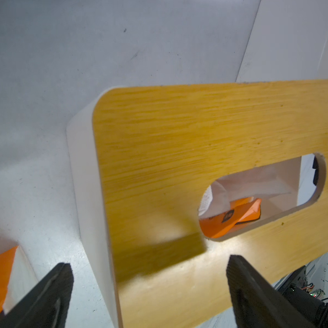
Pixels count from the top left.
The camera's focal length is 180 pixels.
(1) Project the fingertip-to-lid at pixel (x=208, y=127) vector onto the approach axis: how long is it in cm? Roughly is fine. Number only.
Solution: 2
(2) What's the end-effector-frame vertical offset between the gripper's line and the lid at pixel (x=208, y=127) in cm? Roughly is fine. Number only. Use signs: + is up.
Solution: 6
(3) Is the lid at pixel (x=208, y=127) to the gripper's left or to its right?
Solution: right
